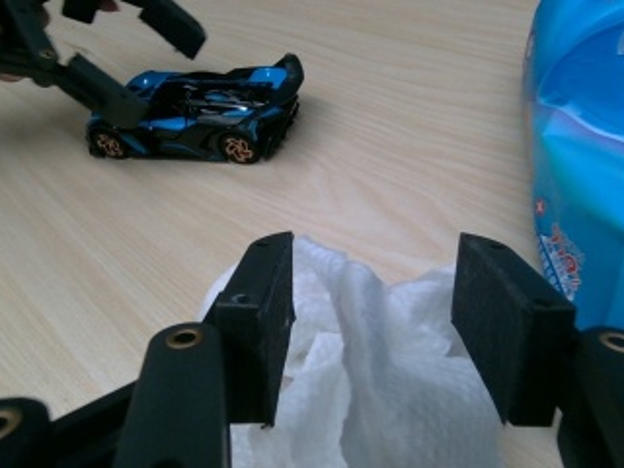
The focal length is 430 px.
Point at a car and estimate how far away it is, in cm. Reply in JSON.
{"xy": [219, 116], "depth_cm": 24.0}
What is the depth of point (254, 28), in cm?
37.6
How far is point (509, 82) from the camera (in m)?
0.27
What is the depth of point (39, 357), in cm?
18.0
